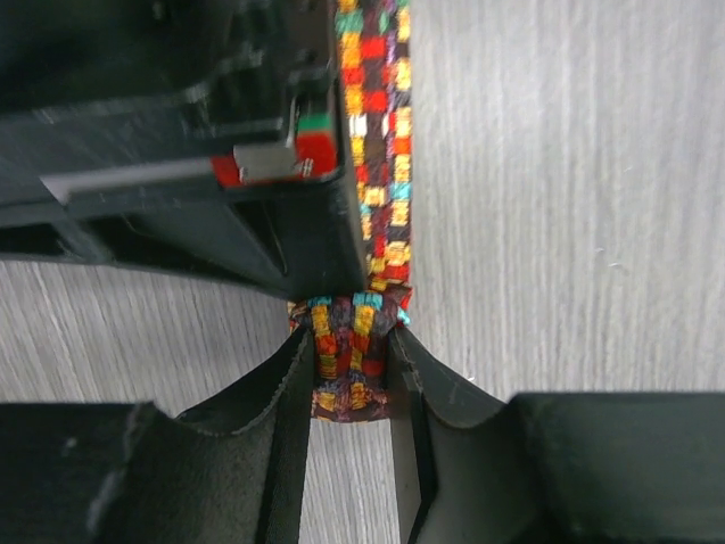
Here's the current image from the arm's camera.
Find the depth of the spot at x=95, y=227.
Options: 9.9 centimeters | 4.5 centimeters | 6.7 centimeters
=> 9.9 centimeters
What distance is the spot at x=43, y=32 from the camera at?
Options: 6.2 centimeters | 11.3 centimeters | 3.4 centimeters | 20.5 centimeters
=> 6.2 centimeters
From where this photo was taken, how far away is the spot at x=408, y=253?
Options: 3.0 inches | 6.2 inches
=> 6.2 inches
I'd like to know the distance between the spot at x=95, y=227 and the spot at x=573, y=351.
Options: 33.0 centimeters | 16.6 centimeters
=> 16.6 centimeters
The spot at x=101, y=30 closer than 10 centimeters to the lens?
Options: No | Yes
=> Yes
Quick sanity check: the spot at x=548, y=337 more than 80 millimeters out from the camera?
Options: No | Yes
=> Yes
